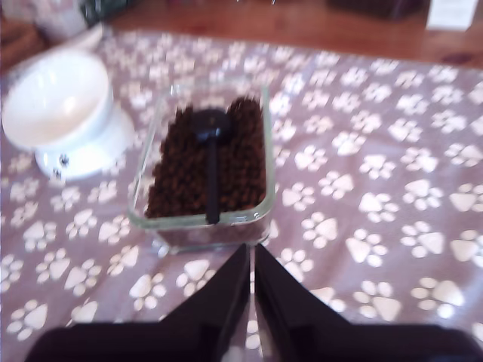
nearest to cam (the black spoon at pixel (x=210, y=124)|the white food bowl at pixel (x=61, y=116)):
the black spoon
the white food bowl at pixel (x=61, y=116) breadth:
11.5 cm
Euclidean the black spoon at pixel (x=210, y=124)–the white food bowl at pixel (x=61, y=116):
18.8 cm
